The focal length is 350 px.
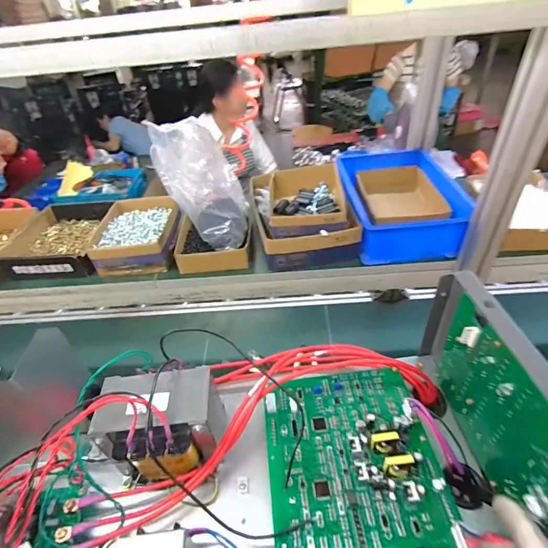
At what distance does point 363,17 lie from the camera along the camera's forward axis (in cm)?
35.6

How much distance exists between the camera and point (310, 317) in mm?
1197

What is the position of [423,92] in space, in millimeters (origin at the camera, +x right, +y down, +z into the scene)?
(315, -381, 744)

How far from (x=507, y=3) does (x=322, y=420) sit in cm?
47.4

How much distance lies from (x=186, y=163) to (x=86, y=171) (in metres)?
1.62

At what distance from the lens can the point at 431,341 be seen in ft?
1.52

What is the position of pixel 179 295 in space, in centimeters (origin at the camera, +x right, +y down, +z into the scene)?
(-18.3, 4.2, 68.6)

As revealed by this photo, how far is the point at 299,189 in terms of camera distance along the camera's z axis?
72.6 centimetres

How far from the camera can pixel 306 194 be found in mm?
705

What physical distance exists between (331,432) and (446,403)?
0.15m

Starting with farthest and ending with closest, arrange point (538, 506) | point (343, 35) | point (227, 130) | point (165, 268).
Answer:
1. point (227, 130)
2. point (165, 268)
3. point (343, 35)
4. point (538, 506)

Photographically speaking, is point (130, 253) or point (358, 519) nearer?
point (358, 519)

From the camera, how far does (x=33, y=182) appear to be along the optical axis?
2251 millimetres

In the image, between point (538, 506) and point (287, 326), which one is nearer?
point (538, 506)

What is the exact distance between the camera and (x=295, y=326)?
1218 mm

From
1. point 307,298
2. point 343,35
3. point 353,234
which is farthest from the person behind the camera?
point 307,298

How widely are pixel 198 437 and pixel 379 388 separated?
22.0 centimetres

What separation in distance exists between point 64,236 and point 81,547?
2.031 ft

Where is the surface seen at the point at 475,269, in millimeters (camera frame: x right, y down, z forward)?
(338, -8, 590)

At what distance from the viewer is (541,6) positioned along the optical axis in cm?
35.3

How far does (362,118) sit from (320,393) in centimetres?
249.9

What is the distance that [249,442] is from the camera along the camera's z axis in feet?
1.35
